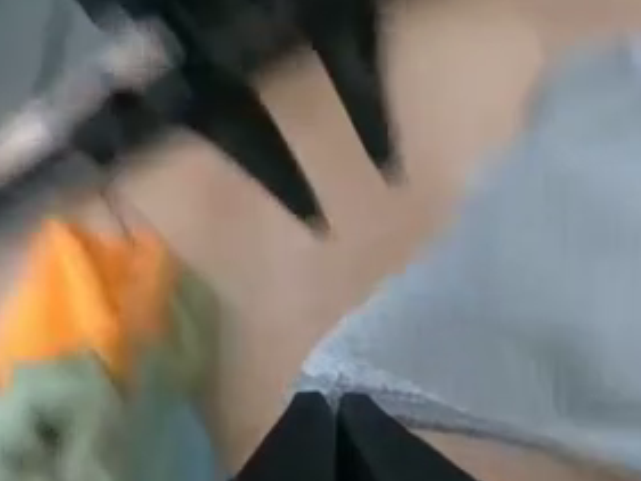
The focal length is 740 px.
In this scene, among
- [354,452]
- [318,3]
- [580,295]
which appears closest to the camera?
[354,452]

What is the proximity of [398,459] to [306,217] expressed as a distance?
0.223 m

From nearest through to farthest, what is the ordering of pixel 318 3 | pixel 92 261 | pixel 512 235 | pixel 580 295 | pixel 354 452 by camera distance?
pixel 354 452 → pixel 318 3 → pixel 580 295 → pixel 512 235 → pixel 92 261

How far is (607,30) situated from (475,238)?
0.444 feet

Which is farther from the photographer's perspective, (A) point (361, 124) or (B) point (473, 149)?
(B) point (473, 149)

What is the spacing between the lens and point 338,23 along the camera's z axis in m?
0.282

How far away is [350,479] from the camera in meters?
0.085

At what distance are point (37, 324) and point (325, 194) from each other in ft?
0.589

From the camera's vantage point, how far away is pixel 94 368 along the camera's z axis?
1.038 ft

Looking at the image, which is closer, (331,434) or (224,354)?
(331,434)

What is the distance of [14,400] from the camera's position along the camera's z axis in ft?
0.997

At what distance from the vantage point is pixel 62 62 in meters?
3.075

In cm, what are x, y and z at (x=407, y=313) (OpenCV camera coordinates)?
(3.9, 3.4, 33.8)

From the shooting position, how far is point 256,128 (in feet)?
0.999

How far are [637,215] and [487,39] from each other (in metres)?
0.165

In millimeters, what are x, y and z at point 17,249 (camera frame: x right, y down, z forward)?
(-261, 8, 617)

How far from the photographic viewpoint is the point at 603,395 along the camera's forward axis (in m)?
0.279

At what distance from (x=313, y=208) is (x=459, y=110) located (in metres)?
0.152

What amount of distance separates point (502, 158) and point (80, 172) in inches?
15.22

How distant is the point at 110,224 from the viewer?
0.552 metres

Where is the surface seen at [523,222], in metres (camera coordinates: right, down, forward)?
(0.090, -0.007, 0.339)

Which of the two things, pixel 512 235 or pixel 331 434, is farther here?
pixel 512 235

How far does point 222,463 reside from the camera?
1.207 ft
